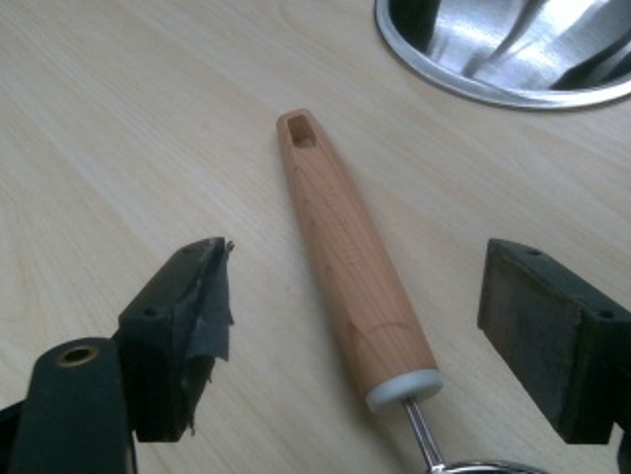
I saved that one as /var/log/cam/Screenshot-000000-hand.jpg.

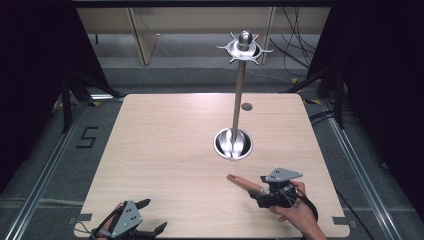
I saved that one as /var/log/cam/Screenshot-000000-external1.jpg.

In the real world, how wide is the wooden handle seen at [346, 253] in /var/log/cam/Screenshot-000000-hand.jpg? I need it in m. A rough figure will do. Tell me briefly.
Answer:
Roughly 0.02 meters.
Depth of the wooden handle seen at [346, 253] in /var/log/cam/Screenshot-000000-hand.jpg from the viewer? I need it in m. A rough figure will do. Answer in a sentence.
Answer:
It's about 0.13 meters away.
